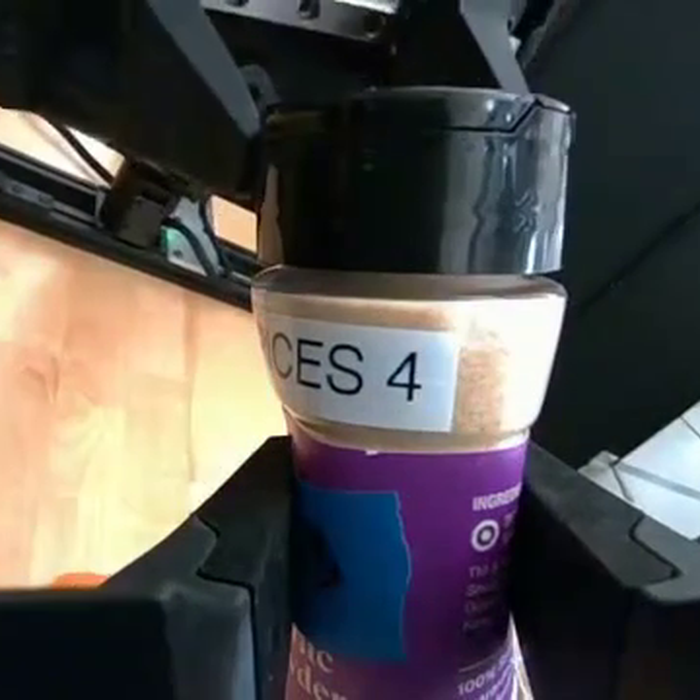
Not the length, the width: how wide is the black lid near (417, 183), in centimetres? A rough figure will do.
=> About 2 cm.
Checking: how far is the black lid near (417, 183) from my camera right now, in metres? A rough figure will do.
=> About 0.07 m.
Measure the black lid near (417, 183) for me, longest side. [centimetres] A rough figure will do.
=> About 4 cm.
